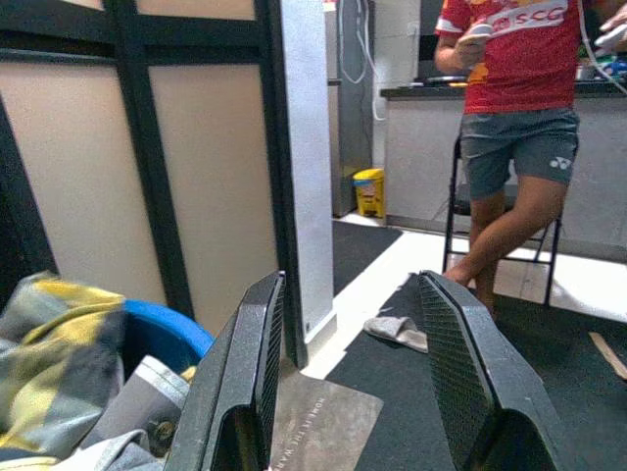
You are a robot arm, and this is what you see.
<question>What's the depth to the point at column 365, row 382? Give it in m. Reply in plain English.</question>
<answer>The range from the camera to the point at column 365, row 382 is 1.111 meters.</answer>
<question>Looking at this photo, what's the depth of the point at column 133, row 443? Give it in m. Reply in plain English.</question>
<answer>The distance between the lens and the point at column 133, row 443 is 0.208 meters.</answer>
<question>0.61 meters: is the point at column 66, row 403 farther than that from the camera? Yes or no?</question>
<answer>No.</answer>
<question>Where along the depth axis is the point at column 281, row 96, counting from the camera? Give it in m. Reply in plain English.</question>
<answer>The point at column 281, row 96 sits 0.932 meters from the camera.</answer>
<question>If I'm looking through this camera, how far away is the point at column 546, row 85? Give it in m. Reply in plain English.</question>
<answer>The camera sees the point at column 546, row 85 at a depth of 1.071 meters.</answer>
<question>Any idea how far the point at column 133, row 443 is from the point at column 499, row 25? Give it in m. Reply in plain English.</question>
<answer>The vector from the point at column 133, row 443 to the point at column 499, row 25 has a length of 1.273 meters.</answer>
